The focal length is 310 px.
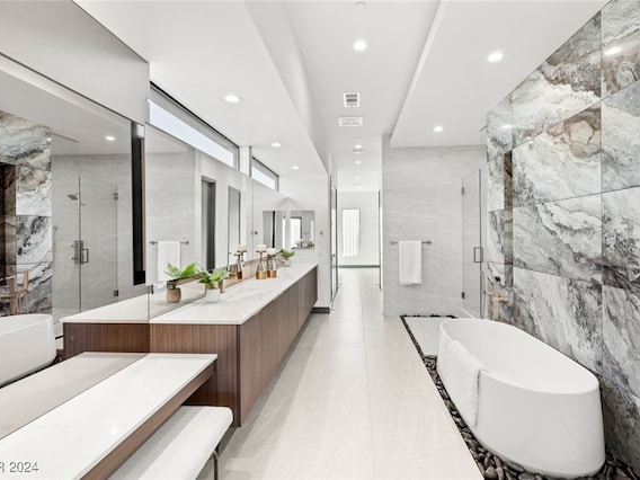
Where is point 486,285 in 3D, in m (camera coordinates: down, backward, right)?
(0.52, -3.42, 1.92)

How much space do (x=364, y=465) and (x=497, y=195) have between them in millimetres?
2569

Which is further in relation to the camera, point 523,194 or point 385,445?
point 523,194

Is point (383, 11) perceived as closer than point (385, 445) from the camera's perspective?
No

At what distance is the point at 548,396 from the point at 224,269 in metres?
2.46

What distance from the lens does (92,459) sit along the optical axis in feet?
3.07

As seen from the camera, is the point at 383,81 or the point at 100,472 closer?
the point at 100,472

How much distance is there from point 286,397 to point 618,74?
2.96 meters

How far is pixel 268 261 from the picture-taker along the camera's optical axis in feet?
11.8

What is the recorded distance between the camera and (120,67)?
63.4 inches

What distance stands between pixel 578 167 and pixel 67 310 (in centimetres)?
287

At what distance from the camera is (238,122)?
106 inches

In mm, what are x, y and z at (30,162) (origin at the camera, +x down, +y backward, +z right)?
(-263, -1093, -979)

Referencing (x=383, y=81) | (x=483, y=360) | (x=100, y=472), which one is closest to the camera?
(x=100, y=472)

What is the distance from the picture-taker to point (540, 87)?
2.32 m

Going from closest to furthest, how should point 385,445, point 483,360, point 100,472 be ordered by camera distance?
point 100,472
point 385,445
point 483,360

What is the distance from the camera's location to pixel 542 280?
7.47 ft

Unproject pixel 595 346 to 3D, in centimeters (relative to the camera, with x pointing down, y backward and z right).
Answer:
(65, -178, 168)

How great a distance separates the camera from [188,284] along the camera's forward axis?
7.43 feet

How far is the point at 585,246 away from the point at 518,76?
1.52 metres

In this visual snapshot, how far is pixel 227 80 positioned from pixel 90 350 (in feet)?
5.50

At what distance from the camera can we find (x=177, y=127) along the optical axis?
7.53ft

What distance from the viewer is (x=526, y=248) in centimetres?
247
